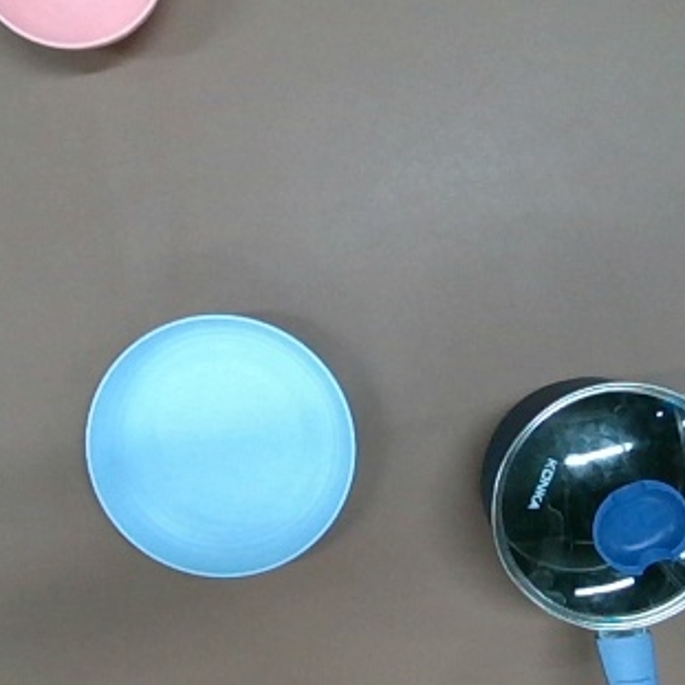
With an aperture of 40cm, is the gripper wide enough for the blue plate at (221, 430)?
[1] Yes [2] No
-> [1]
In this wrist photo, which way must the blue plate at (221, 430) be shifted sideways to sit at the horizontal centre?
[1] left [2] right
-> [2]
